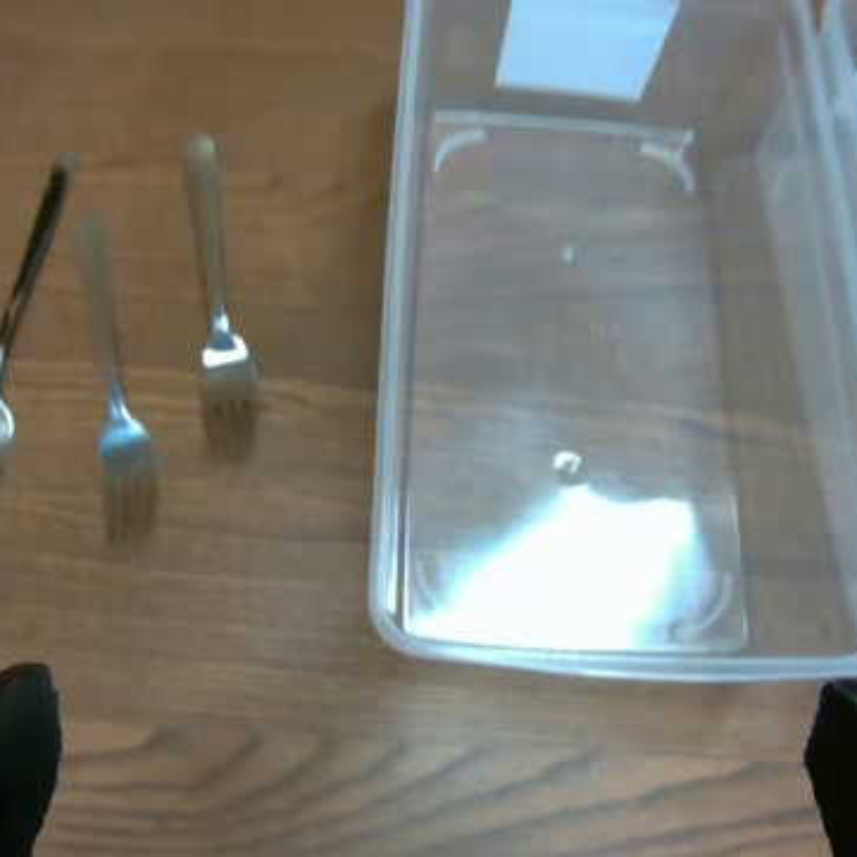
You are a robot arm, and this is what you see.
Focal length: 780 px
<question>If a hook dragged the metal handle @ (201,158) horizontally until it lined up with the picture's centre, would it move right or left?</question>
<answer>right</answer>
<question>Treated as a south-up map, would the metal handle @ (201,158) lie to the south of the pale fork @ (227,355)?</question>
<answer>yes</answer>
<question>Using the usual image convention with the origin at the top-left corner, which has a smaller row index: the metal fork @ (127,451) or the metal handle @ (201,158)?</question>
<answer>the metal handle</answer>
